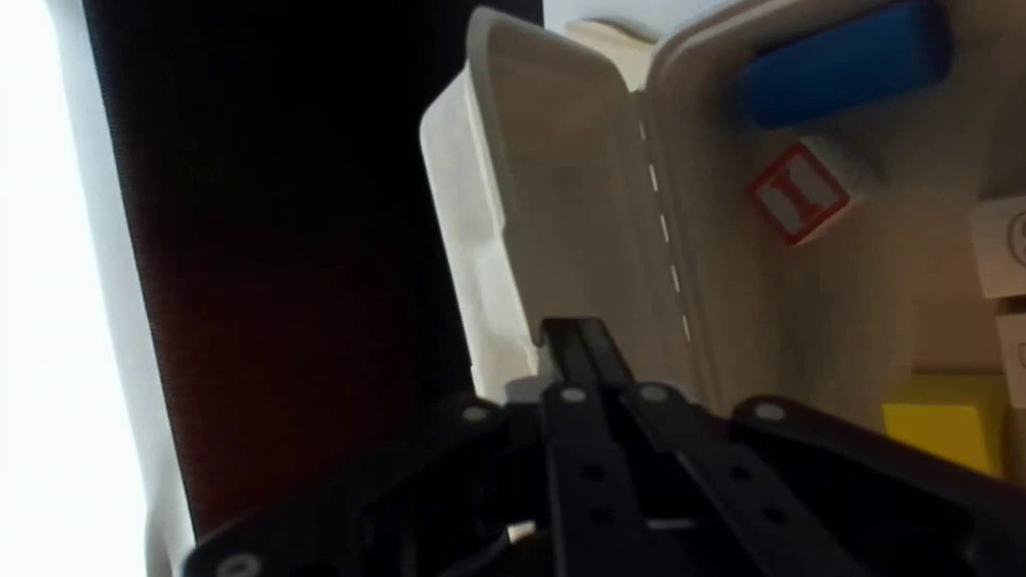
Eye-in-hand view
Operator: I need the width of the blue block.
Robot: Probably around 3.0cm.
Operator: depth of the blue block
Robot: 24.8cm.
